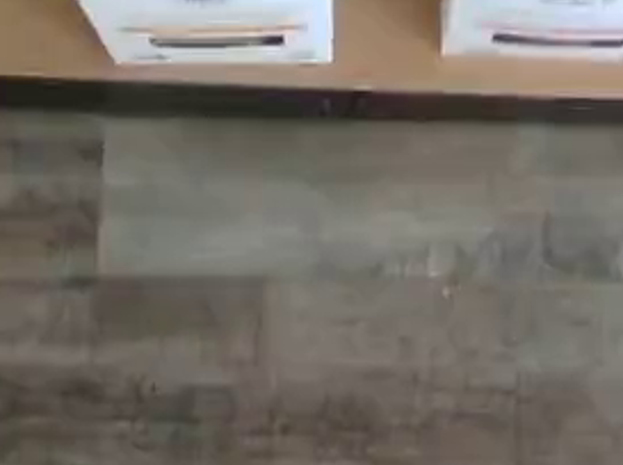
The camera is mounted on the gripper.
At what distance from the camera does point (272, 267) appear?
81.3 cm
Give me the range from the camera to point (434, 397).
79.4 cm
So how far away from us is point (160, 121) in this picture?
83.3 cm
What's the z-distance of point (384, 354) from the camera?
80.0 cm
